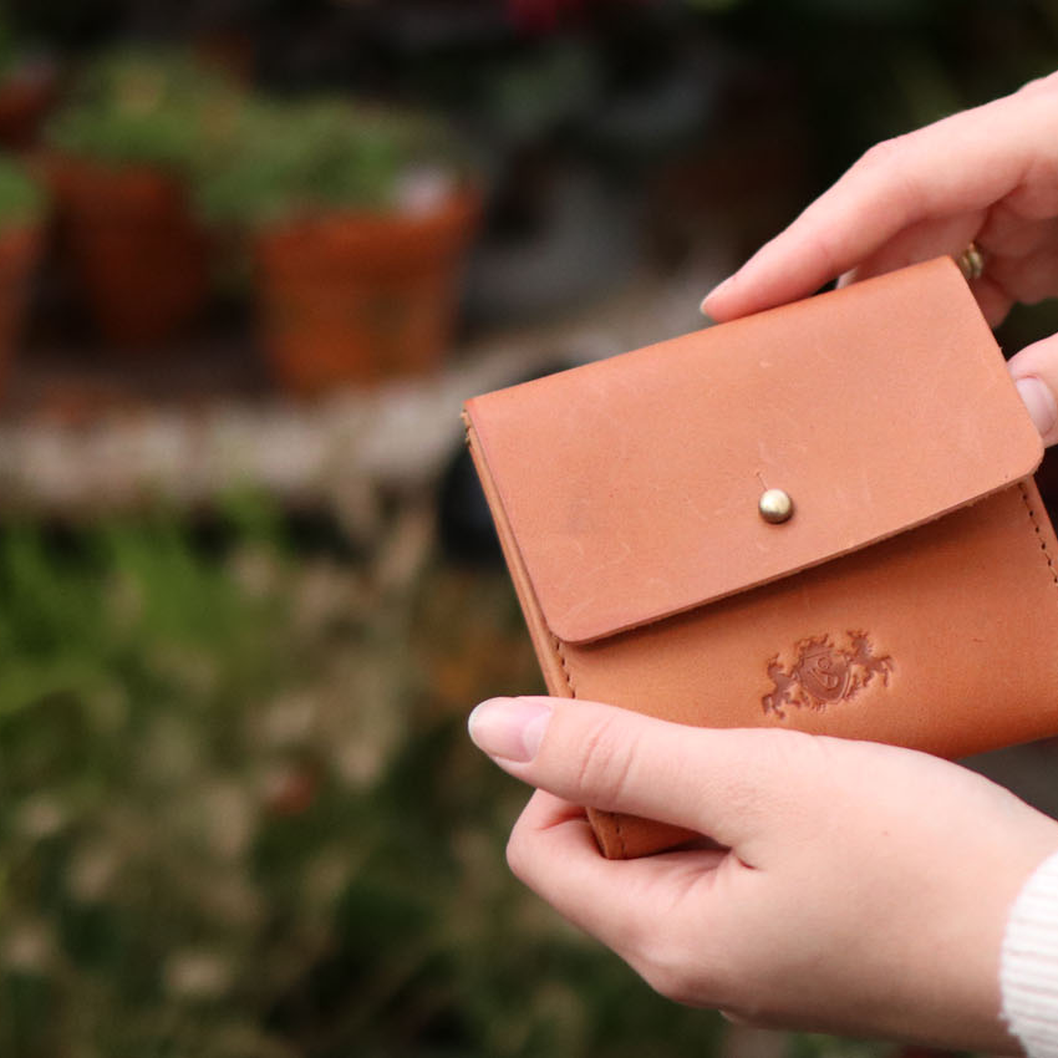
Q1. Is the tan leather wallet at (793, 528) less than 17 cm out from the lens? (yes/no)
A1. no

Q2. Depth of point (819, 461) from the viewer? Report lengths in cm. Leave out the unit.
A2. 43.2

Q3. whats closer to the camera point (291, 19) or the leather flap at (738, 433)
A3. leather flap at (738, 433)

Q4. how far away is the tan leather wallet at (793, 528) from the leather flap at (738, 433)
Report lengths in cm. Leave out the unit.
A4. 2.4

